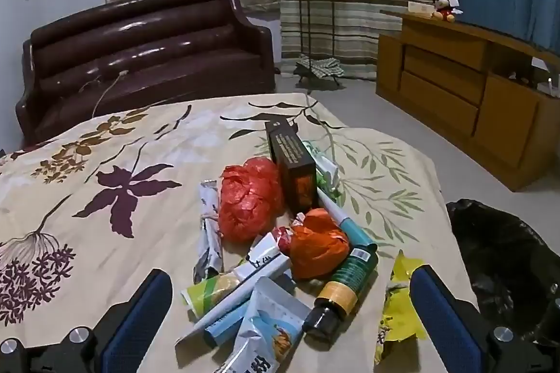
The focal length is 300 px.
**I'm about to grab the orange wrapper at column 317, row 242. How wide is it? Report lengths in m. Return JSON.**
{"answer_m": 0.041}

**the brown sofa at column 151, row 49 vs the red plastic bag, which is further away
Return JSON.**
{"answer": "brown sofa"}

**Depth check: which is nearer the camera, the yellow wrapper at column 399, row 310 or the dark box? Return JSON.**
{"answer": "yellow wrapper"}

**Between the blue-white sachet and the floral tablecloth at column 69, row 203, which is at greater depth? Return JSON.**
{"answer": "floral tablecloth"}

